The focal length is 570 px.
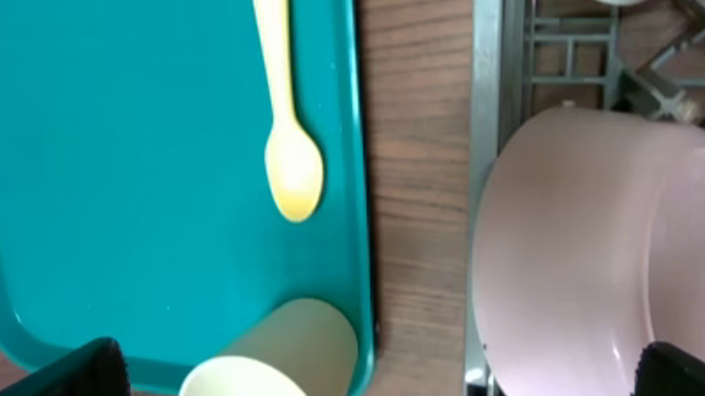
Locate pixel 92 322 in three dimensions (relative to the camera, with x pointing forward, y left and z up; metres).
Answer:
(0.418, 0.183, -0.088)

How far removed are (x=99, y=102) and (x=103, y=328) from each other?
16.2 centimetres

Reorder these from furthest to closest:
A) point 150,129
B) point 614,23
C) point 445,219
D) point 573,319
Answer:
point 150,129 > point 445,219 > point 614,23 > point 573,319

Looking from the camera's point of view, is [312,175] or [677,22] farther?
[312,175]

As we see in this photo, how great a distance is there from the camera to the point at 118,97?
353mm

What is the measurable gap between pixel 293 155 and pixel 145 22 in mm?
120

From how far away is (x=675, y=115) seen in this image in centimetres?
17.2

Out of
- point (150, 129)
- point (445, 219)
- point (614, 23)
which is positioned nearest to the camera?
point (614, 23)

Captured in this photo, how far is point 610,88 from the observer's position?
0.802 feet

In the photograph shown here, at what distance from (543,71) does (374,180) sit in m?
0.107

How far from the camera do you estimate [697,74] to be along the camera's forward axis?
9.44 inches

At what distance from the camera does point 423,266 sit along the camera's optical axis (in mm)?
320

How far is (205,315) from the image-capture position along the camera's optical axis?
380mm

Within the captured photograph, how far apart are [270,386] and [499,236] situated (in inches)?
6.10

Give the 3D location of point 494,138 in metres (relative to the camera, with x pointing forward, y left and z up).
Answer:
(0.185, -0.047, 0.020)

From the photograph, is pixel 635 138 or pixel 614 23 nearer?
pixel 635 138

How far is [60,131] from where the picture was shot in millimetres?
377

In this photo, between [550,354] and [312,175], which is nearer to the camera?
[550,354]

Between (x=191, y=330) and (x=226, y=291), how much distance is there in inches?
1.74

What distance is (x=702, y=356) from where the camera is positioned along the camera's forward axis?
0.569 ft

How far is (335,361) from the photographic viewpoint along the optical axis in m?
0.307

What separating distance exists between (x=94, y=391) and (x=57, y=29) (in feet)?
1.083

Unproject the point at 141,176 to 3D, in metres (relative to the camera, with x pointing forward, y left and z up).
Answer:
(0.365, 0.132, 0.014)
